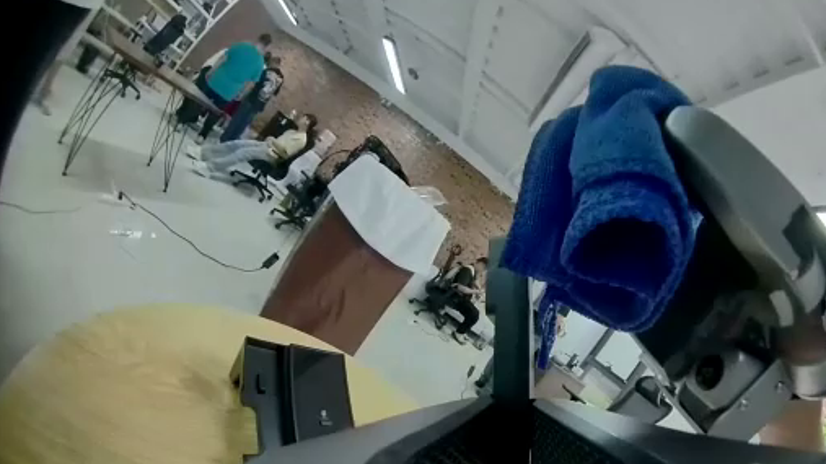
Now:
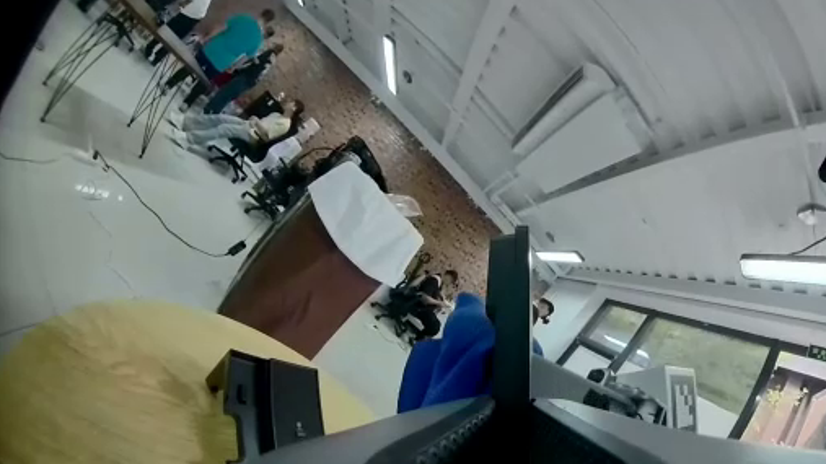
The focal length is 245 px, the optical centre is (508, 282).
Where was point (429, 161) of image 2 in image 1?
[448, 155]
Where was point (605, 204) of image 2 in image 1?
hidden
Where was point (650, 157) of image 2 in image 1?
hidden
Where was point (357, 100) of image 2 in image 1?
[368, 105]
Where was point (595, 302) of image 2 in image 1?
hidden
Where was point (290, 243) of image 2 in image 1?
[318, 243]
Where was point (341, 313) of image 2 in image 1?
[376, 307]
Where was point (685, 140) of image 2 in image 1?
[707, 94]
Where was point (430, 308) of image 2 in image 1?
[467, 298]
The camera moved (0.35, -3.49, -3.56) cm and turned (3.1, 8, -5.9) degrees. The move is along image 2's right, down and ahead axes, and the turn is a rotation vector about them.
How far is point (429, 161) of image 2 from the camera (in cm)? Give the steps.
Same point in image 1: (448, 155)
Lens distortion: too large to triangulate
Depth by eye ~ 395.8 cm
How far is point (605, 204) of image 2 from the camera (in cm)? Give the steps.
Same point in image 1: hidden, so can't triangulate
Depth by eye ~ 271.4 cm
